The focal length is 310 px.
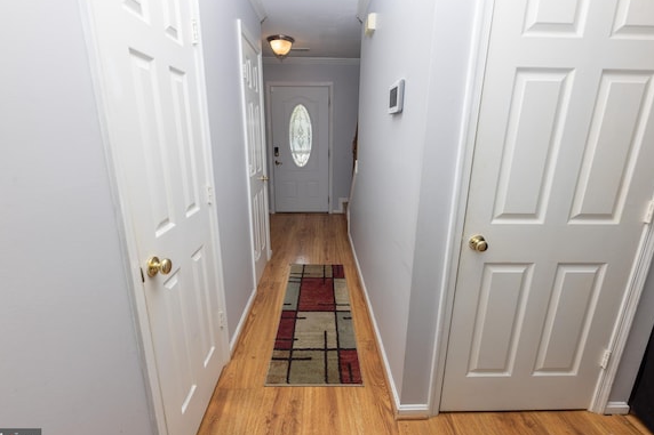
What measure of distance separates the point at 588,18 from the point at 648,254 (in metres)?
1.01

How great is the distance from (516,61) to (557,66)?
6.3 inches

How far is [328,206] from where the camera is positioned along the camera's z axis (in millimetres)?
5176

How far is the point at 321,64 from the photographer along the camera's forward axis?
4.57 metres

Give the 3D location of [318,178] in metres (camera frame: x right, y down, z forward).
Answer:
(-0.14, -0.65, 5.06)

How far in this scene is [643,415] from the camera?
148cm

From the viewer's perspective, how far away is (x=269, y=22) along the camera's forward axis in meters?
3.03

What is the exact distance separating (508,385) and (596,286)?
0.63m

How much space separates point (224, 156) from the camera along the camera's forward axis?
5.99 ft

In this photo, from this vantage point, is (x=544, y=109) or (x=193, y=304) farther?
(x=193, y=304)

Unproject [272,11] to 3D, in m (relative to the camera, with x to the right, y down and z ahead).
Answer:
(-0.49, -1.87, 2.74)

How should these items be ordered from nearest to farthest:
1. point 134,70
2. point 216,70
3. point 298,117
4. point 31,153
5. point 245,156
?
point 31,153
point 134,70
point 216,70
point 245,156
point 298,117

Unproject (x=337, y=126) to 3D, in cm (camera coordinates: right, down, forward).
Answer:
(17, -146, 483)

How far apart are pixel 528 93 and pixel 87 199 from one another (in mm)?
1483

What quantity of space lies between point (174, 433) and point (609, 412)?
2.04 m

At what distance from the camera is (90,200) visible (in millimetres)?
778

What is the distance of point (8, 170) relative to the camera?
1.85ft

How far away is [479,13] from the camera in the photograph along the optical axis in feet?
3.44

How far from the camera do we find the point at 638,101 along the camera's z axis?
1162 millimetres

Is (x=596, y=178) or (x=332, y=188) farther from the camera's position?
(x=332, y=188)

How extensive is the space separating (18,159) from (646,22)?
1915 mm

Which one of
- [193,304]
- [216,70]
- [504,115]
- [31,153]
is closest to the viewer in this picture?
[31,153]

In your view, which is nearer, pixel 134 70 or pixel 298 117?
pixel 134 70
